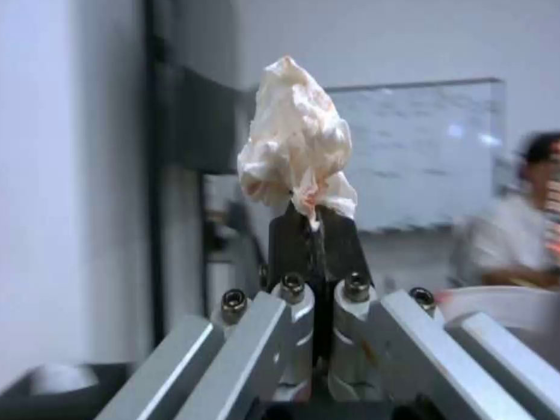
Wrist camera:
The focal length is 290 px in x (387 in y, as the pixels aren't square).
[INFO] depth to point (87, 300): 0.61 metres.
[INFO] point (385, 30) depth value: 2.45 metres.
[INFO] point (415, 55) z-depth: 2.46 metres.
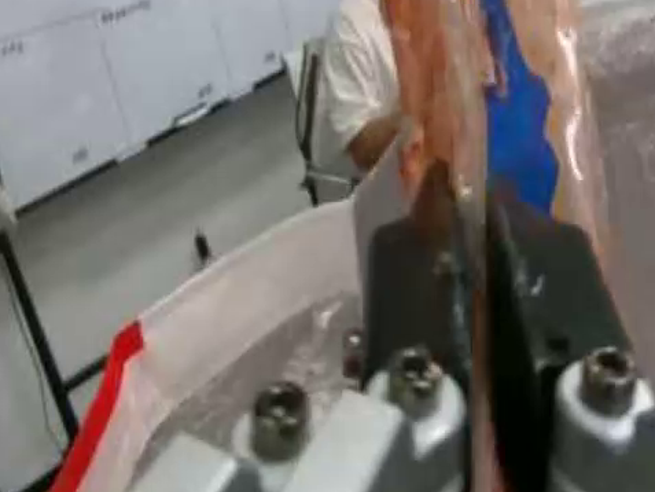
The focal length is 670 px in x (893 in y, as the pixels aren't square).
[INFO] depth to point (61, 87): 2.50 metres.
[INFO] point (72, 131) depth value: 2.52 metres.
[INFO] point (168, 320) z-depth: 0.23 metres.
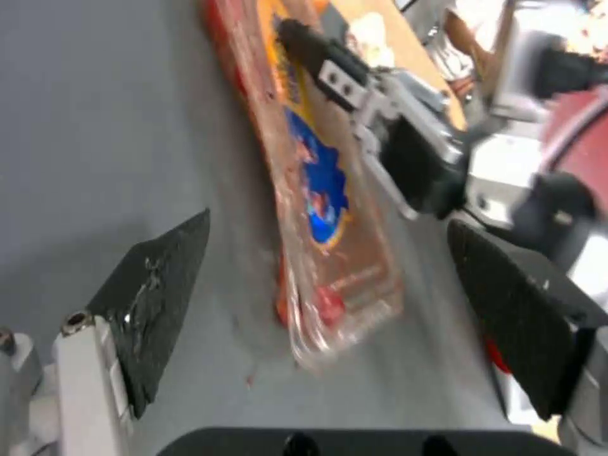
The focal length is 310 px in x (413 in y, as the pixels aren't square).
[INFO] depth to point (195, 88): 0.18 metres.
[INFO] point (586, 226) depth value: 0.16 metres.
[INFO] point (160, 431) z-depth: 0.11 metres.
